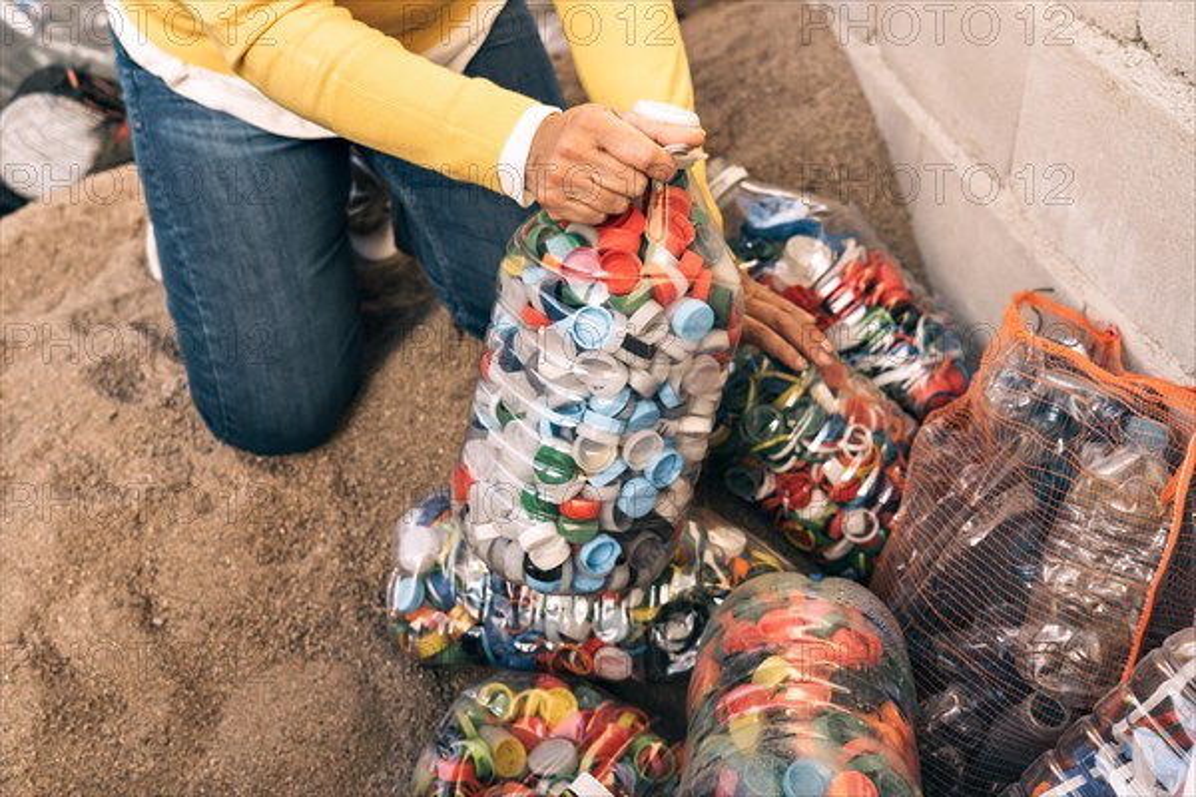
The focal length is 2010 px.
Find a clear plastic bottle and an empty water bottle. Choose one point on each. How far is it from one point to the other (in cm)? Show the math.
Clear plastic bottle: at (600, 391), depth ≈ 145.5 cm
Empty water bottle: at (1099, 566), depth ≈ 145.9 cm
Offset in the image plane ≈ 38.4 cm
Depth offset = 145.9 - 145.5 = 0.4 cm
Total distance = √(offset in the image plane² + depth offset²) = √(38.4² + 0.4²) = 38.4 cm
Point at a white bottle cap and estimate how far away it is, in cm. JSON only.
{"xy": [666, 114], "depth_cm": 139.9}
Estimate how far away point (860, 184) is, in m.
2.067
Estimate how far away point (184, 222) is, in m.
1.818
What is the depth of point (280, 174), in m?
1.806
